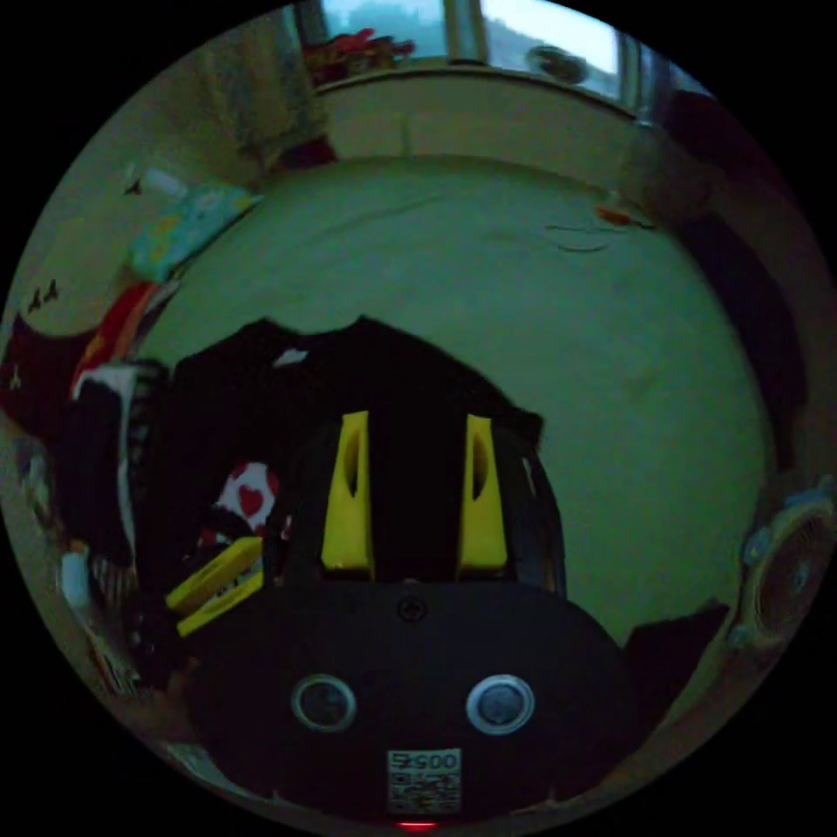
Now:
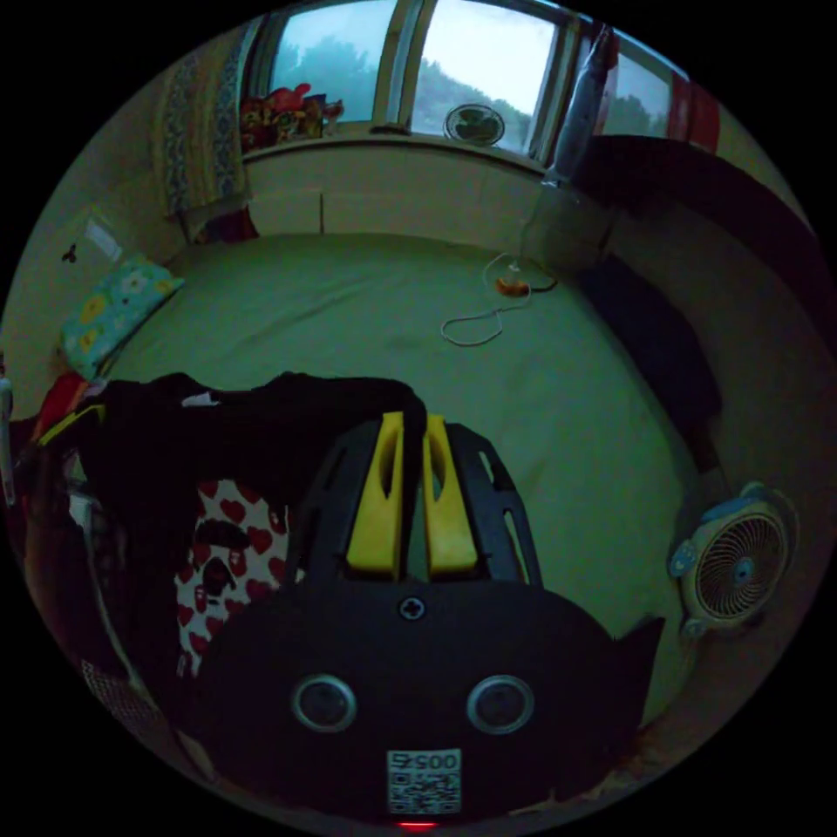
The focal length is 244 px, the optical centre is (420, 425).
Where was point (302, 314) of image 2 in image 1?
[390, 211]
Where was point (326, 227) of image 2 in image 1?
[411, 149]
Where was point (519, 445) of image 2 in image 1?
[630, 350]
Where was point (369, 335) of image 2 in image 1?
[464, 228]
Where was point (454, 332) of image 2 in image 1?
[556, 237]
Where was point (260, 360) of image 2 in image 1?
[345, 245]
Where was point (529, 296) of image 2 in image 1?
[630, 227]
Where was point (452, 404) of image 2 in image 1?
[558, 295]
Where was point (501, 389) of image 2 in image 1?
[609, 294]
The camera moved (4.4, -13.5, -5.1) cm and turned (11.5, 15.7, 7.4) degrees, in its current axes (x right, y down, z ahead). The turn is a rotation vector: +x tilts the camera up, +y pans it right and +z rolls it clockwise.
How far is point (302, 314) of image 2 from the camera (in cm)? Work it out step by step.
In image 1: (390, 211)
Lens distortion: too large to triangulate
Depth: about 63.7 cm
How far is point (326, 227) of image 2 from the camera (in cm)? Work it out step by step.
In image 1: (411, 149)
Lens distortion: too large to triangulate
Depth: about 102.7 cm
